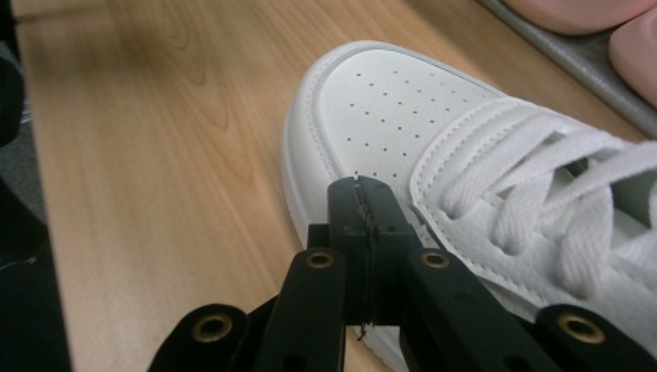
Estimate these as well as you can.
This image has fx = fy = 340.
<question>Quick one: depth of the sneaker seen at (388, 99) (centimetres)? Round it. Answer in JSON.</question>
<answer>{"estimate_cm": 15}</answer>
<question>How big is the depth gap between the spot at pixel (267, 76) and the spot at pixel (146, 330) (centimetres)? Round it. Answer in JSON.</question>
<answer>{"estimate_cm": 7}</answer>
<question>What's the distance between the sneaker seen at (388, 99) and the spot at pixel (530, 292) (centimetres)? Round it. Answer in JSON.</question>
<answer>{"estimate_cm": 10}</answer>
<question>Okay, the spot at pixel (107, 278) versus the spot at pixel (383, 186): which one's closer to the camera? Answer in JSON.</question>
<answer>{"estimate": "spot at pixel (383, 186)"}</answer>
<question>How far from the camera would you say the spot at pixel (315, 210) is (centimetres)? Round it. Answer in JSON.</question>
<answer>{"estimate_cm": 12}</answer>
<question>The spot at pixel (530, 292) is how far from the camera (centimetres)? Round it. Answer in JSON.</question>
<answer>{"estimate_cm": 9}</answer>
